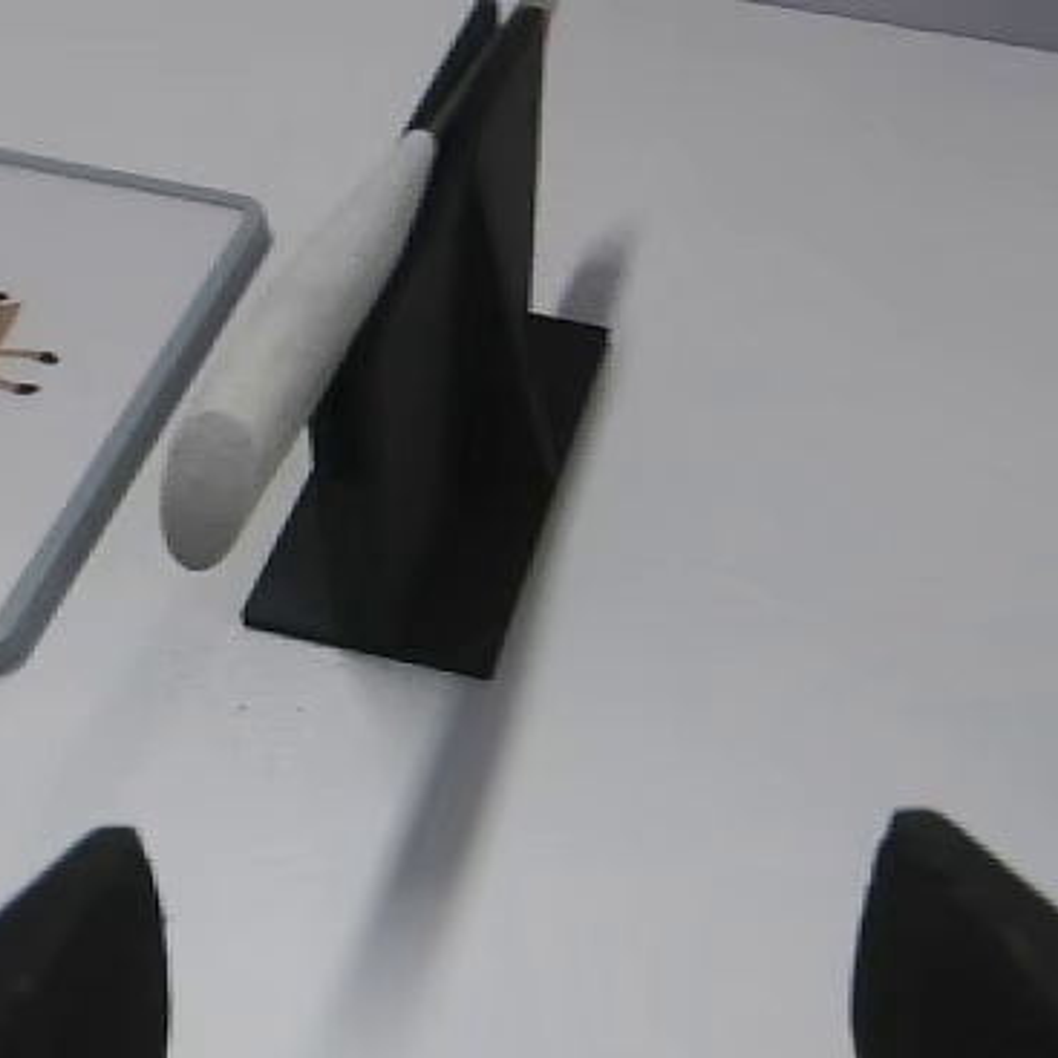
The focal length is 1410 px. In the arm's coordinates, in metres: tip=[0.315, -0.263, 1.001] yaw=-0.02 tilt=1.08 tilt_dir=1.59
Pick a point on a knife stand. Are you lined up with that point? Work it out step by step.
Knife stand: at (454, 376)
Spot straight below the gripper: below the picture
Gap right in the picture ≈ -0.025 m
Gap up in the picture ≈ 0.249 m
Picture right, in the arm's axes = (cos(yaw), sin(yaw)) = (cos(-0.02), sin(-0.02)) = (1.000, -0.020)
Picture up, in the arm's axes = (-sin(yaw), cos(yaw)) = (0.020, 1.000)
Move = gap right × picture right + gap up × picture up = -0.025 × (1.000, -0.020) + 0.249 × (0.020, 1.000) = (-0.020, 0.249) m
Goal = tip + move = (0.315, -0.263) + (-0.020, 0.249) = (0.295, -0.014) m
Distance to move = √((-0.020)² + 0.249²) = 0.250 m
Lined up (within 0.02 m)? 0.250 ≥ 0.02, so no
